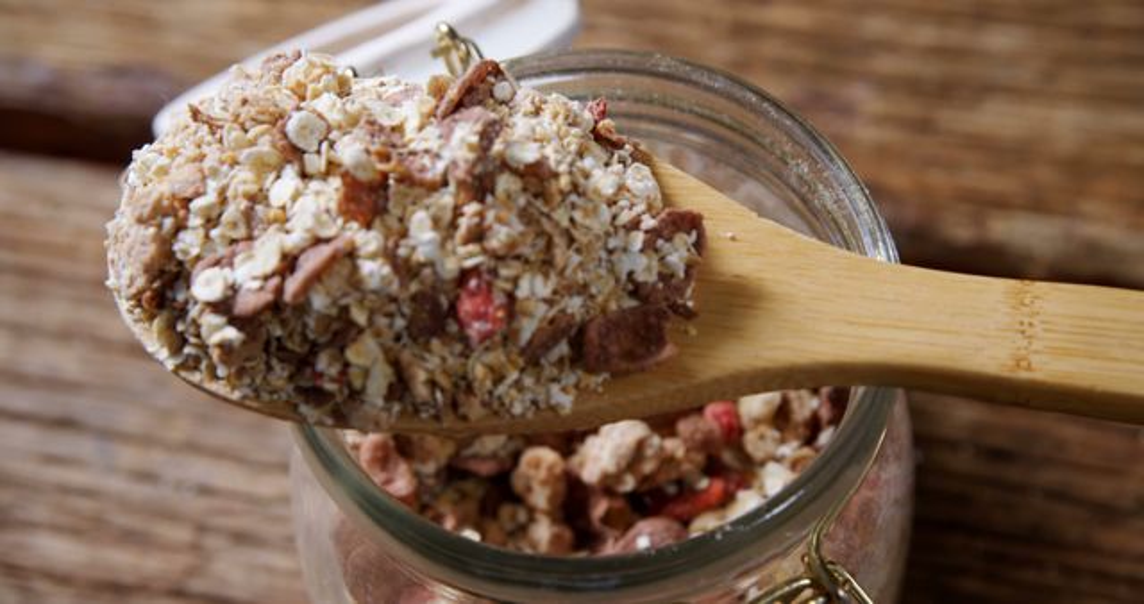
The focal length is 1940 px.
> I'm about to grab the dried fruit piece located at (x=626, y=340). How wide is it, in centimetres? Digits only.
0.9
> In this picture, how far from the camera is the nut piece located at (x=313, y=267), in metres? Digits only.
0.254
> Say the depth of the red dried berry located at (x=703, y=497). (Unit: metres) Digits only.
0.327
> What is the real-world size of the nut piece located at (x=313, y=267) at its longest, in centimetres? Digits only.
1.2
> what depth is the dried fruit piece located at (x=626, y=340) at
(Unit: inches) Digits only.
10.6
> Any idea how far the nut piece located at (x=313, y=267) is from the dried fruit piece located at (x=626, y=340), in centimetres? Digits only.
4.5
